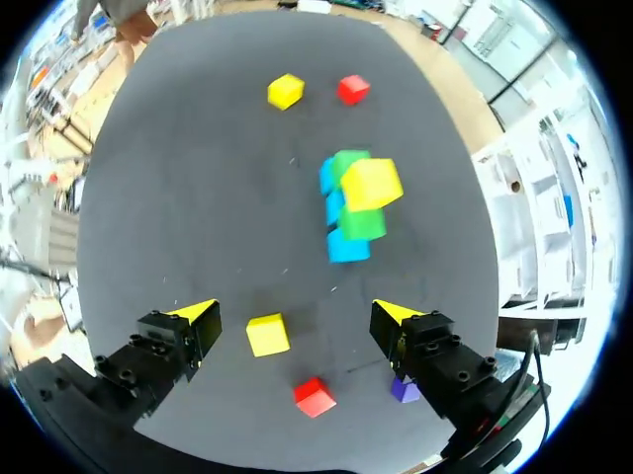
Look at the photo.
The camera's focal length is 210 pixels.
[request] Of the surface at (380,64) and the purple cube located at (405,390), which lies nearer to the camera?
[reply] It's the purple cube located at (405,390).
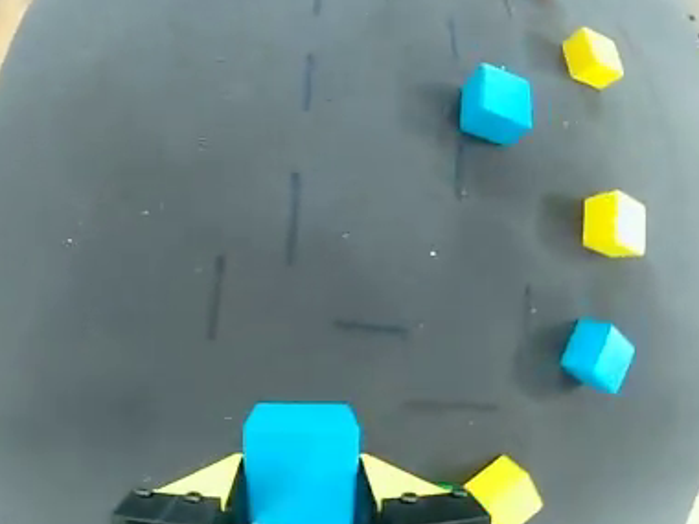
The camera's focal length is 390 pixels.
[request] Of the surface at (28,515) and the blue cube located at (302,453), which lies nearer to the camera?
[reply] It's the blue cube located at (302,453).
